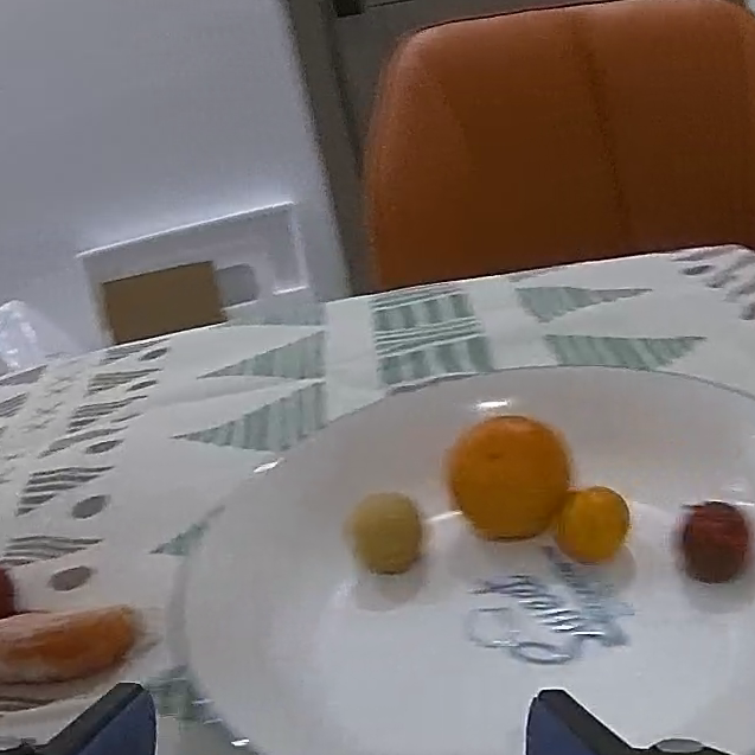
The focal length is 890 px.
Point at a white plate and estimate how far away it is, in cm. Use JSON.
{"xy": [311, 705], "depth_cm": 24.3}
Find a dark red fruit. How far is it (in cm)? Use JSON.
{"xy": [714, 539], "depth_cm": 25.0}
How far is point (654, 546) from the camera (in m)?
0.276
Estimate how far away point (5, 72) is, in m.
1.564
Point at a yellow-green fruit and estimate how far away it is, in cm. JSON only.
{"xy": [388, 530], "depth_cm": 29.0}
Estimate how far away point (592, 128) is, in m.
0.733
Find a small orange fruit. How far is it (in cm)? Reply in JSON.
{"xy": [592, 524], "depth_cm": 26.8}
